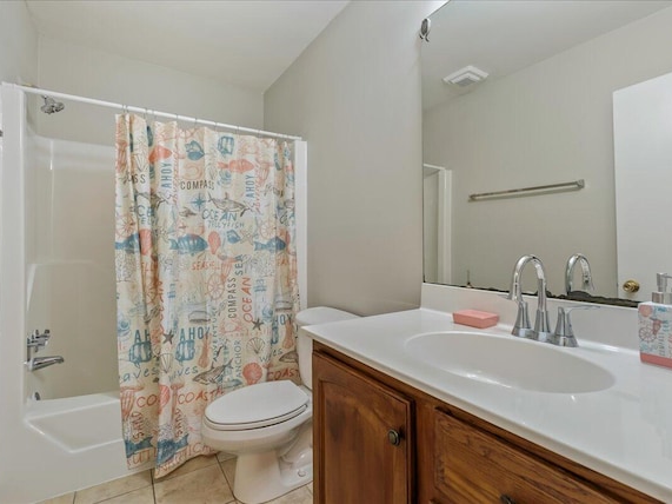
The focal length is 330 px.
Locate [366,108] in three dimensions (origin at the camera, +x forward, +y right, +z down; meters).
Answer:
(1.60, 0.15, -0.69)

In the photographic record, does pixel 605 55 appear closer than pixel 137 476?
Yes

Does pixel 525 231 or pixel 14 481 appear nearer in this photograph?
pixel 525 231

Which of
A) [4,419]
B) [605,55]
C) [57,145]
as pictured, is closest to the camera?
[605,55]

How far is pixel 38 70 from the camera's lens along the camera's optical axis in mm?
1956

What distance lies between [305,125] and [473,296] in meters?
1.54

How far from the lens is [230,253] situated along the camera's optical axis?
180 cm

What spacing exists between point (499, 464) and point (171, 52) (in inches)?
105

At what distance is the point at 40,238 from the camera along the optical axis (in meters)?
1.86

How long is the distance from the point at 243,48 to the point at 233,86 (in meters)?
0.53

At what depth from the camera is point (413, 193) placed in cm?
137

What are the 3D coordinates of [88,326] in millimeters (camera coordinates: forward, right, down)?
(2045, -1569, 473)

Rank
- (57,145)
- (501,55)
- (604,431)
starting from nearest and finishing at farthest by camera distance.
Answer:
(604,431) → (501,55) → (57,145)

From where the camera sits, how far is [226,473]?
1.59m

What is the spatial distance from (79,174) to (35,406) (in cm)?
137

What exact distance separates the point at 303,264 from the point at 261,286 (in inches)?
12.5

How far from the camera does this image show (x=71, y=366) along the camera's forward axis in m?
1.99

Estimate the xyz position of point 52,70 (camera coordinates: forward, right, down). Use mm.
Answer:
(1994, -1761, -1128)

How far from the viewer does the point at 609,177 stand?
33.9 inches

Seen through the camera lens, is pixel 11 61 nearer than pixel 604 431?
No

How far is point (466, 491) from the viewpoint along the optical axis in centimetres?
56

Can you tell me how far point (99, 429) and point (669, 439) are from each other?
197 centimetres

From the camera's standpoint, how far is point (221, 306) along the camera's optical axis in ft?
5.79
